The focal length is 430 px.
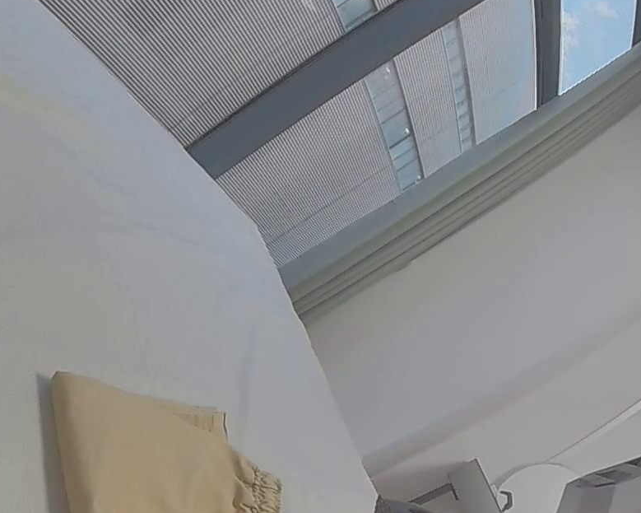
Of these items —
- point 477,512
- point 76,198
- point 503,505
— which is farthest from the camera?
point 503,505

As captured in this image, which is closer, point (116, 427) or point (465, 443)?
point (116, 427)

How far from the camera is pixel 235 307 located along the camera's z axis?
760 mm

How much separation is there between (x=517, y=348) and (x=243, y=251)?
4.917ft

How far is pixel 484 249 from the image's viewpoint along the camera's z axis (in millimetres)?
2240

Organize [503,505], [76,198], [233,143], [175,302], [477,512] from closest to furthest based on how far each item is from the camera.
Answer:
[76,198] → [175,302] → [233,143] → [477,512] → [503,505]

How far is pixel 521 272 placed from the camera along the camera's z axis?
214.8cm

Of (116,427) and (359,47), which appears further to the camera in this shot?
(359,47)

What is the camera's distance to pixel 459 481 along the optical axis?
214.6 centimetres

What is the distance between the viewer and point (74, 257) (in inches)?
13.64

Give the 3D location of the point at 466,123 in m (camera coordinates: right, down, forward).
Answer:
(0.683, -0.597, 2.002)

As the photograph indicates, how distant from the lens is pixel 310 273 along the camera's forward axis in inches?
77.03

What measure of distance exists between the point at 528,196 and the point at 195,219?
1979 millimetres

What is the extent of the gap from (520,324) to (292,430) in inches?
67.00

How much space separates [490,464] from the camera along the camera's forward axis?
7.649ft

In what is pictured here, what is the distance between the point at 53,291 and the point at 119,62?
112.3 cm

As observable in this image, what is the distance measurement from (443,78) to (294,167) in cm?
70.7

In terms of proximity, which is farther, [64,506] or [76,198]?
[76,198]

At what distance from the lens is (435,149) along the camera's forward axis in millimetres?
2019

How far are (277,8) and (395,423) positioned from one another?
1787 mm

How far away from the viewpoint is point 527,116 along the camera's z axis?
1985 millimetres

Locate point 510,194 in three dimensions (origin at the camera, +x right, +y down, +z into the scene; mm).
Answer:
(995, -321, 2277)

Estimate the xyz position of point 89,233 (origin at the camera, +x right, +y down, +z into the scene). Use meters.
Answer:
(-0.234, -0.028, 0.397)
